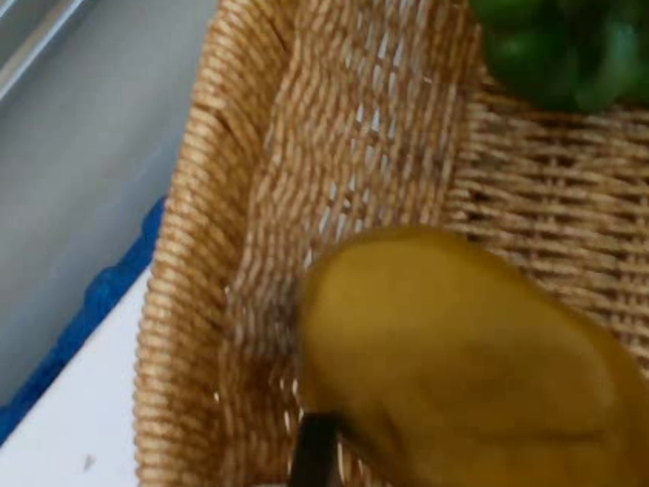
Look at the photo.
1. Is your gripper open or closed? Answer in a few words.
Can't tell; it's mostly hidden.
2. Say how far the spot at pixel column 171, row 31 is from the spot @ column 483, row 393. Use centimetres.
37.2 cm
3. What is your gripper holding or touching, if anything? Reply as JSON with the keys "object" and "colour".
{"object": "smooth, rounded item, blurry and close to the camera", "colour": "yellow-brown"}
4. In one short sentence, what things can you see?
I can see a wicker basket with a smooth yellow-brown item and a shiny green item in it, plus a grey surface, a blue strip and a white surface outside it.
